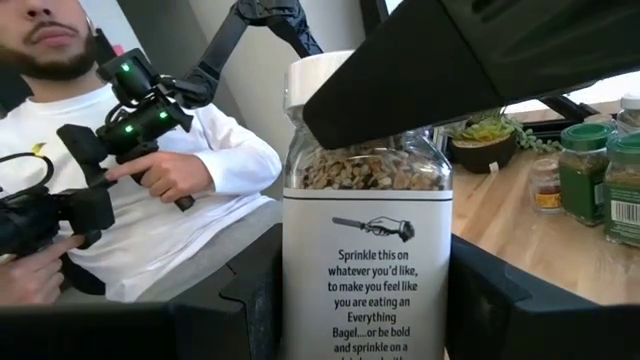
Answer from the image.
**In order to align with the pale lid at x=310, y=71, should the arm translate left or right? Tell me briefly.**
To line up with the pale lid at x=310, y=71, the gripper must shift left.

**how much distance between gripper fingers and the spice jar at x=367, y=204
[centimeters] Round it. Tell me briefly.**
The Euclidean distance from the gripper fingertips to the spice jar at x=367, y=204 is 4cm.

